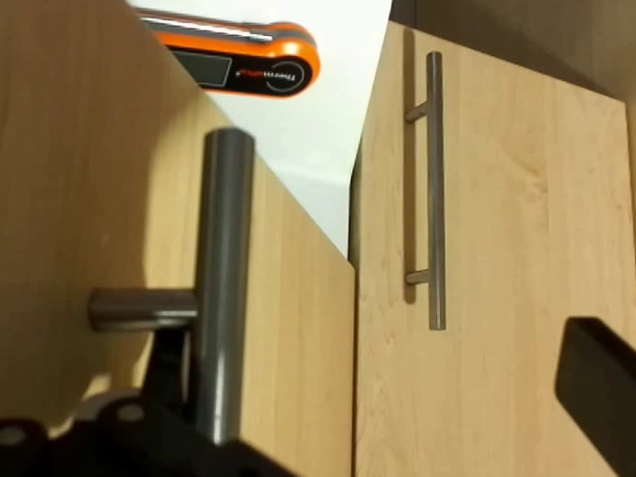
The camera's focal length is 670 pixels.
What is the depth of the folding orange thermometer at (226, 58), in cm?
35.5
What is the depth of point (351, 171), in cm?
48.9
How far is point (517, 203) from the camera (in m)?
0.564
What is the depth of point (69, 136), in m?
0.142
